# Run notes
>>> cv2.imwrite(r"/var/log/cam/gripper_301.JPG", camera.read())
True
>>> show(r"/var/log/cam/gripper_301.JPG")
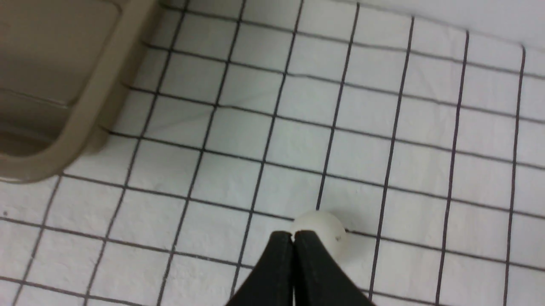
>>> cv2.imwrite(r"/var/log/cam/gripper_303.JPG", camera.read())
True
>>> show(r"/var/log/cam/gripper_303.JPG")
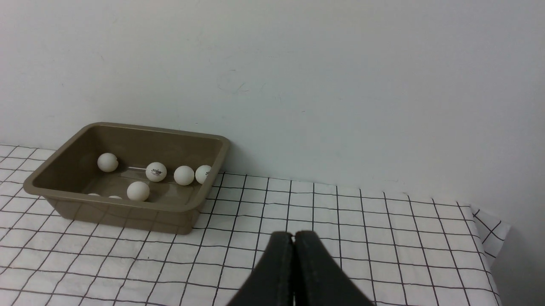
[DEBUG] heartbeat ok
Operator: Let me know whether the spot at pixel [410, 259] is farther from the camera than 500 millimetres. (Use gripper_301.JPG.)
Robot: nope
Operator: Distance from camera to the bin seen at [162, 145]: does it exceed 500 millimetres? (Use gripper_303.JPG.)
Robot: yep
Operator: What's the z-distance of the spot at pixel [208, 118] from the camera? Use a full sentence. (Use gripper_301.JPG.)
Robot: The distance between the camera and the spot at pixel [208, 118] comes out to 240 millimetres.
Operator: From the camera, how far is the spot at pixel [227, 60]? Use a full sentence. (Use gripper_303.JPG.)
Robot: Along the camera's viewing axis, the spot at pixel [227, 60] is 679 millimetres out.
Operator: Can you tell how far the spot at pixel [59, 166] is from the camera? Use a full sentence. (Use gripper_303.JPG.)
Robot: The spot at pixel [59, 166] sits 709 millimetres from the camera.
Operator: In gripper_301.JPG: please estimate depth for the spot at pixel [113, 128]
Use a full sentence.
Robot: The spot at pixel [113, 128] appears at a camera distance of 238 millimetres.
